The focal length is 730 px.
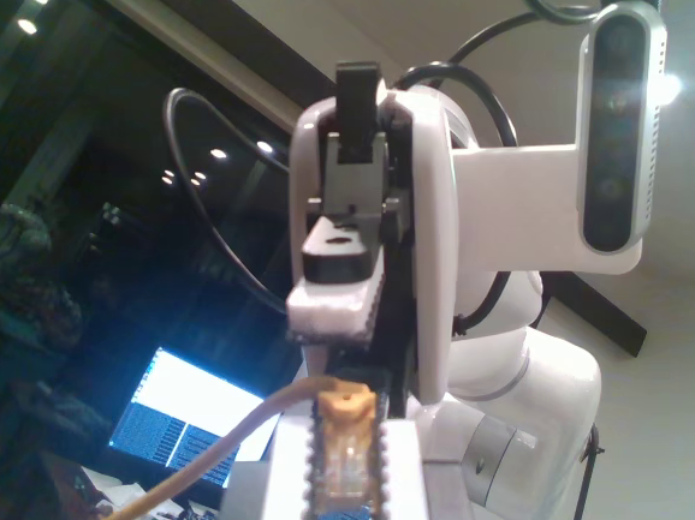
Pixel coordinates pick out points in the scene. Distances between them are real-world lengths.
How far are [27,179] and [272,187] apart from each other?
109.1 centimetres

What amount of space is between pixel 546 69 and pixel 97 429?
2.08 meters

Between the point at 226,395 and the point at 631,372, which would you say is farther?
the point at 631,372

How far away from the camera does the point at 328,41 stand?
9.799ft

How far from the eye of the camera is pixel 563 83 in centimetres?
260.9

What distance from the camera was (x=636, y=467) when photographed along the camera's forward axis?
3.36m

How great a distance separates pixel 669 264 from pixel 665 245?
0.659 feet

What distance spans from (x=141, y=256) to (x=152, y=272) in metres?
0.08

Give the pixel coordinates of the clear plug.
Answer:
(340, 459)

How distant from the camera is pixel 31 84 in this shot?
303.5cm

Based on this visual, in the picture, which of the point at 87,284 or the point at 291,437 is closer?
the point at 291,437

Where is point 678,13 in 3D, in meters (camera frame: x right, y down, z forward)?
(0.973, -0.723, 2.159)

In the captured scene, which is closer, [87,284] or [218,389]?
[218,389]

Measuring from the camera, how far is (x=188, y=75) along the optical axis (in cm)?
318.0

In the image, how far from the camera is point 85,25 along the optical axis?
313.8cm

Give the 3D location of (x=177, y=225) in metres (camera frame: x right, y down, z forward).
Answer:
(-0.777, -0.159, 3.379)

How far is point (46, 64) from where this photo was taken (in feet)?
10.03

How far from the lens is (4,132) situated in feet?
9.81
